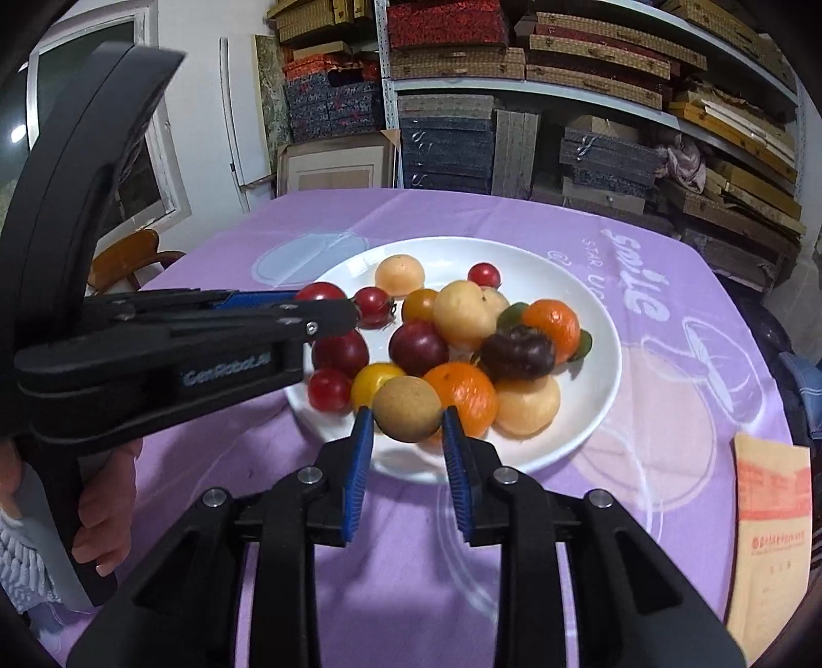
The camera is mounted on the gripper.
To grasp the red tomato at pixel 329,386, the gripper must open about 1.0 in.
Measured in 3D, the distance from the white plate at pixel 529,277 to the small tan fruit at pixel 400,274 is 4.9 in.
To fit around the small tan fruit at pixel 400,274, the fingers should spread 1.8 in.
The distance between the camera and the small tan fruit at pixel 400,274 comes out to 11.1 in.
